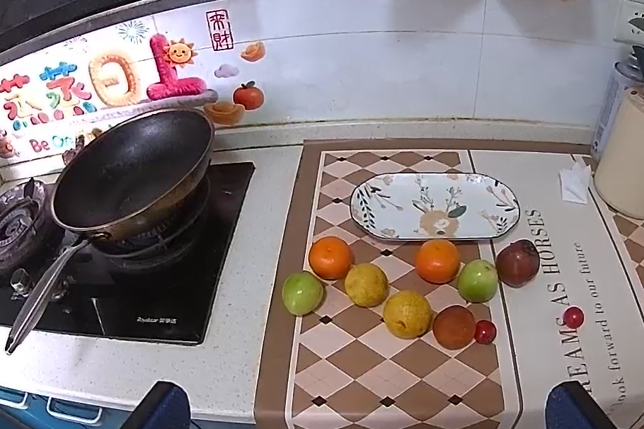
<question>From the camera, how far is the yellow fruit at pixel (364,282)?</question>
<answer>0.577 metres</answer>
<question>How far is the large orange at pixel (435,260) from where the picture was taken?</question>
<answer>0.603 metres</answer>
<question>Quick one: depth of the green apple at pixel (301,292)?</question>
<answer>0.575 metres</answer>
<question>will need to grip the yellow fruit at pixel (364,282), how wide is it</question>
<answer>0.058 metres</answer>
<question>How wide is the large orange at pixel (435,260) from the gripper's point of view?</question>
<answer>0.064 metres</answer>
